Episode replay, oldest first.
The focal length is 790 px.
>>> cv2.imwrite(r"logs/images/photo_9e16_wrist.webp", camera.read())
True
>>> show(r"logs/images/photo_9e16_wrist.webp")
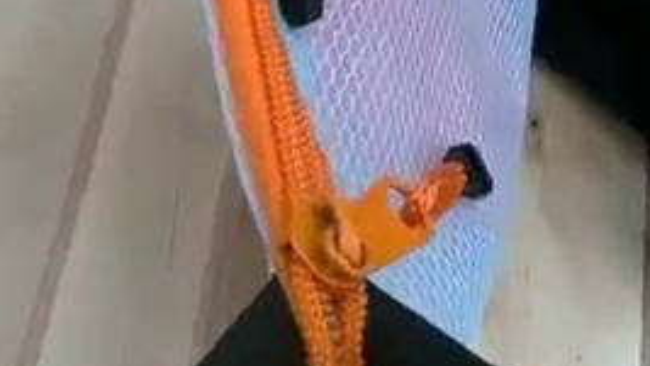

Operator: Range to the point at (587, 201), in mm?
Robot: 338 mm
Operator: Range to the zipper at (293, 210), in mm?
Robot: 93 mm
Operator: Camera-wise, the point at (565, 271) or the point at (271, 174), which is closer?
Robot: the point at (271, 174)
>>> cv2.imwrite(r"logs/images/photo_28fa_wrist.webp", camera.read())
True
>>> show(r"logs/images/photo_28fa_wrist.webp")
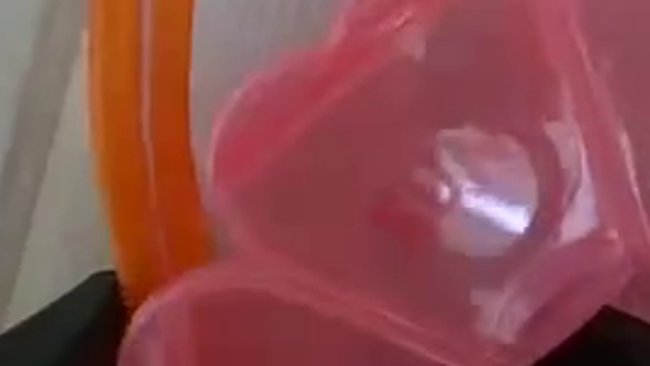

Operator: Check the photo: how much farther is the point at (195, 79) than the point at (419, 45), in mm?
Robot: 22 mm
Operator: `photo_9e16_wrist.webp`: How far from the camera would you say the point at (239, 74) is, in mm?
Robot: 100 mm
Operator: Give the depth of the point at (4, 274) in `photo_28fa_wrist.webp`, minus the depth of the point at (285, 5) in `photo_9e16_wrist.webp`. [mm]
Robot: -24 mm
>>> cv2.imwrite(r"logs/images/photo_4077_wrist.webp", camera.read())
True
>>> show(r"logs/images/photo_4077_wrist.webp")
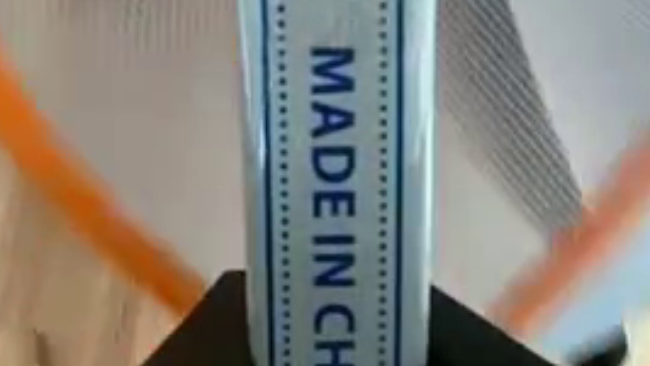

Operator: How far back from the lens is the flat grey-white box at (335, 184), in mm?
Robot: 78 mm
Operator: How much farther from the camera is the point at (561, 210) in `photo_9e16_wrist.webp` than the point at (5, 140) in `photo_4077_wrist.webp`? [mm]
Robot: 123 mm
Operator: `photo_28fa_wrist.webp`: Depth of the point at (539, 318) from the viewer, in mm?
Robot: 87 mm
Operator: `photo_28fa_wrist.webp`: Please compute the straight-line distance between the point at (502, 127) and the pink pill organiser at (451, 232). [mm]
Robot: 12 mm
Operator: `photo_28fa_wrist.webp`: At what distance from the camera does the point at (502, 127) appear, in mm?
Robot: 86 mm
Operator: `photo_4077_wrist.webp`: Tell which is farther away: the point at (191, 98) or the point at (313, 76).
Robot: the point at (191, 98)
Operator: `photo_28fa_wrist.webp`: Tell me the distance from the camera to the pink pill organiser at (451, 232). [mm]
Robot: 86 mm
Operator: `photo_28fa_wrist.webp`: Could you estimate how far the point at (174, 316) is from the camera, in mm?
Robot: 84 mm
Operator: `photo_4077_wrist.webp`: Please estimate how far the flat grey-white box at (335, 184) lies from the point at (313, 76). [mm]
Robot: 11 mm
